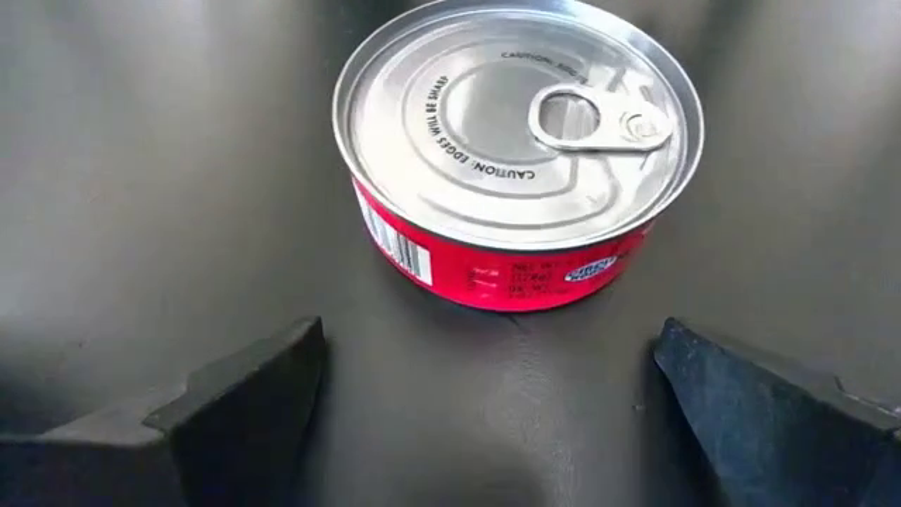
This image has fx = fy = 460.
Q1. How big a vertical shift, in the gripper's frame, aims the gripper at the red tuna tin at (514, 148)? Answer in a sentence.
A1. The up/down move of the end effector in its own frame that lines it up with the red tuna tin at (514, 148) is 4.4 centimeters up.

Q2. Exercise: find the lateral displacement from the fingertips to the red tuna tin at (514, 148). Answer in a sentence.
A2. The left/right gap between the gripper fingers and the red tuna tin at (514, 148) measures 0.3 centimeters to the right.

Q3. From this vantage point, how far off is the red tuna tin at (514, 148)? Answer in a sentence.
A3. The red tuna tin at (514, 148) appears at a camera distance of 9.7 centimeters.

